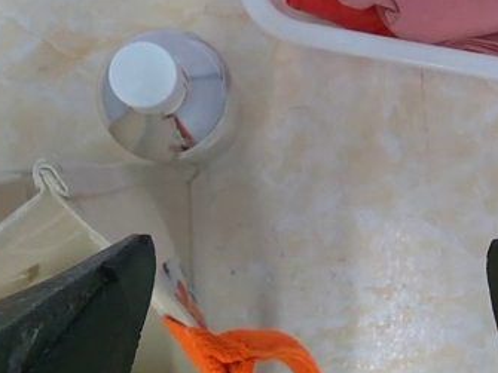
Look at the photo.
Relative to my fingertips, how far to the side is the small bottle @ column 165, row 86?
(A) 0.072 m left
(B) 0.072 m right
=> A
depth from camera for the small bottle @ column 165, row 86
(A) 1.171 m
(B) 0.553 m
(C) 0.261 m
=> C
